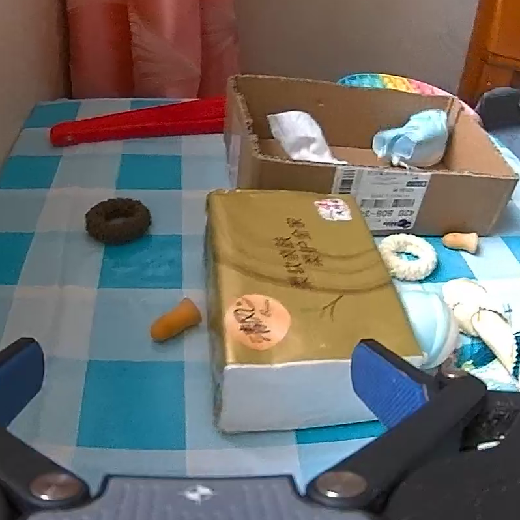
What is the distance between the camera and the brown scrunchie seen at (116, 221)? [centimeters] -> 35.6 cm
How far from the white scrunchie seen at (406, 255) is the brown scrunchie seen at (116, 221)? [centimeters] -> 21.7 cm
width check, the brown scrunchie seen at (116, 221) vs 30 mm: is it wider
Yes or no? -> yes
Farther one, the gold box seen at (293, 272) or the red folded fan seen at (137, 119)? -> the red folded fan
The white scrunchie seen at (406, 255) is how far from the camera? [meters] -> 0.340 m
